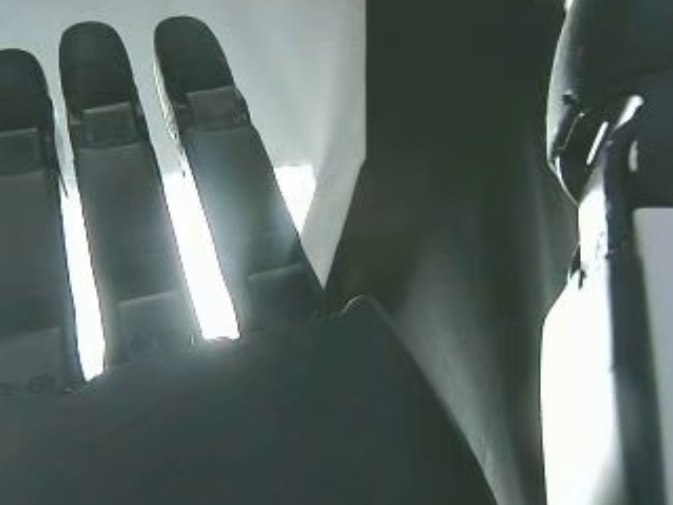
Q: From where this photo was taken, how far away is point (480, 221)? Use m.
A: It's roughly 0.883 meters from the lens.
Q: Okay, how far behind point (293, 66) does point (461, 234) sit? Use m.
A: Depth difference is 0.298 meters.
Q: farther from camera: point (179, 3) or point (480, 308)?
A: Point (480, 308) is further.
Q: Depth to point (30, 34), please. Use m.
A: Close to 0.392 meters.
